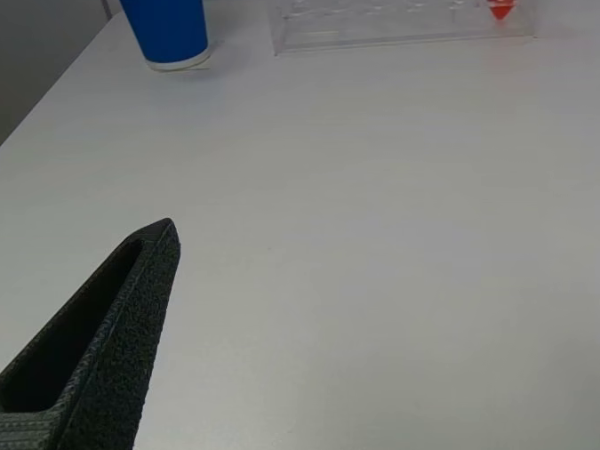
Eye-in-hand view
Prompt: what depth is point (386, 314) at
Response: The depth is 0.277 meters.

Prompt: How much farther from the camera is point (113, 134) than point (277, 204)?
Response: It's 0.100 meters deeper.

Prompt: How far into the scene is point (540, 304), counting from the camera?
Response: 0.267 meters from the camera.

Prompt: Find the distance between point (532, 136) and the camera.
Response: 0.383 meters or so.

